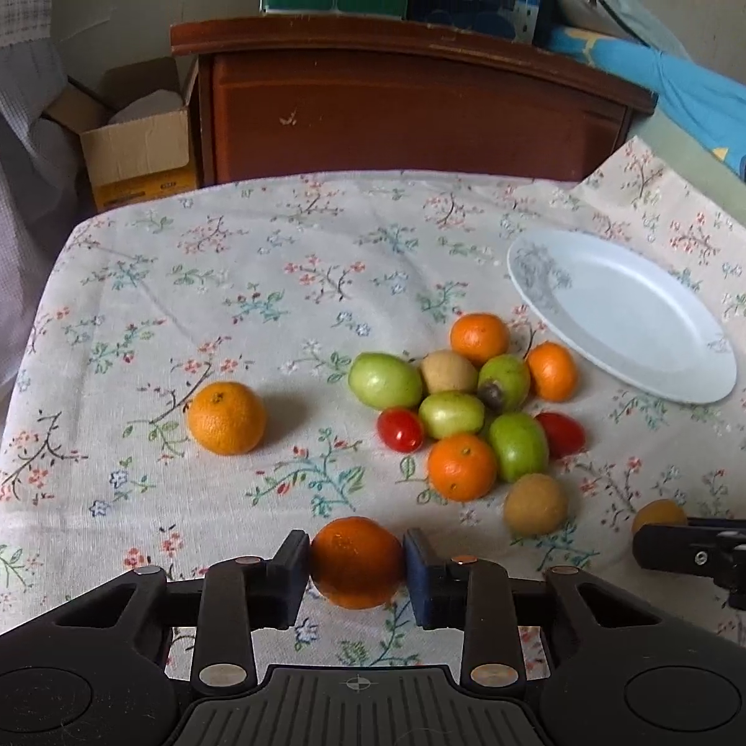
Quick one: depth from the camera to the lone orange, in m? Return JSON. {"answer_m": 0.189}
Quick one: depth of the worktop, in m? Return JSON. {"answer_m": 0.304}
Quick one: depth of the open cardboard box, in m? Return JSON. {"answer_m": 0.396}
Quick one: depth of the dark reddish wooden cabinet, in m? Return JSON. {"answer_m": 0.350}
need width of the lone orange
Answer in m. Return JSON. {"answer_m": 0.036}
